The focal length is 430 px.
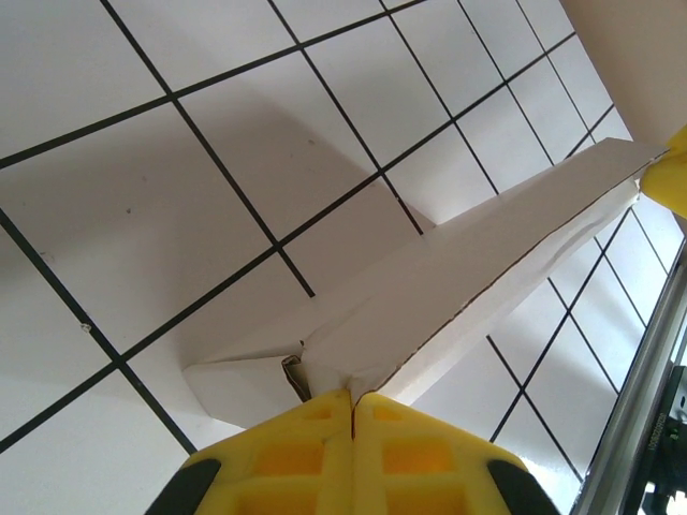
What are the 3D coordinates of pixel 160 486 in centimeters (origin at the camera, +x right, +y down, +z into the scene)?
(-8.2, 10.3, 19.1)

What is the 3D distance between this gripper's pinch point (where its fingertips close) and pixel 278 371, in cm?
2.8

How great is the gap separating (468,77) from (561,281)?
20.3 centimetres

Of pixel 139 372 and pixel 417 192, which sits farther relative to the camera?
pixel 417 192

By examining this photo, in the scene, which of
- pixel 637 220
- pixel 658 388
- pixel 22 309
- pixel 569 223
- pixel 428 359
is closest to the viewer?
pixel 428 359

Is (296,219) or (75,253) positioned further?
(296,219)

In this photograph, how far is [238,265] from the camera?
0.760 feet

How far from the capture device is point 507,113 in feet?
1.297

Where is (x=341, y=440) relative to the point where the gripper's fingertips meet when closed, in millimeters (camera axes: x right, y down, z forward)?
(-1, -4, -24)

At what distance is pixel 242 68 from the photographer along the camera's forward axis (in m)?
0.257

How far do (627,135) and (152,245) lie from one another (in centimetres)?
57.1

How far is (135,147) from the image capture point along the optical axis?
21.6cm

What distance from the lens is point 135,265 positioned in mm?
205

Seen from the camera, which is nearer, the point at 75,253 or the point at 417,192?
the point at 75,253

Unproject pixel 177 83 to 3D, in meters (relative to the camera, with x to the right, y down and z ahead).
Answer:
(-0.091, -0.098, 0.234)

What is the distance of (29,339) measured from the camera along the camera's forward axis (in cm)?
17.7

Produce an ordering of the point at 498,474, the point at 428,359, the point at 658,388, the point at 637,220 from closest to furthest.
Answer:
the point at 498,474 < the point at 428,359 < the point at 658,388 < the point at 637,220

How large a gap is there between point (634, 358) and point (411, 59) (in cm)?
36.6

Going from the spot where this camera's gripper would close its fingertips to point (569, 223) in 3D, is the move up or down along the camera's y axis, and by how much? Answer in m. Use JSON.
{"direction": "up", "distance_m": 0.046}

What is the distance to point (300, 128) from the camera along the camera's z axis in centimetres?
27.1

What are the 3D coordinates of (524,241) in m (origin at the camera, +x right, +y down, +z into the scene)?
(0.052, -0.005, 0.121)

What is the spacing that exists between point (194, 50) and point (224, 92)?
0.093ft

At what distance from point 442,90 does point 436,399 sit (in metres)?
0.246

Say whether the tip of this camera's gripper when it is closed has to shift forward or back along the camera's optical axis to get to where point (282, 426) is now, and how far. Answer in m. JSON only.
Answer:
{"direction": "back", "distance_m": 0.019}

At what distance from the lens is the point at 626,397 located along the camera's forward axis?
403 mm

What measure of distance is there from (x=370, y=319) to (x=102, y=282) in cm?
15.0

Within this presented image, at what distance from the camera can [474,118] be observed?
1.207 ft
